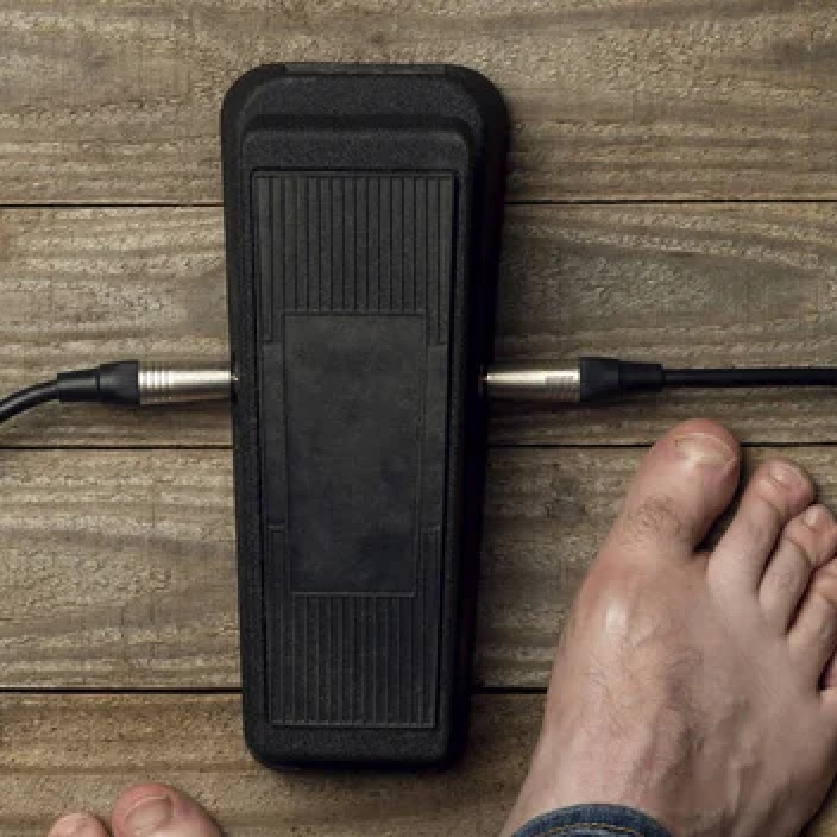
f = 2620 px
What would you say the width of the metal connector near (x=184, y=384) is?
1.2 cm
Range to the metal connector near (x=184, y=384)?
95.5 cm
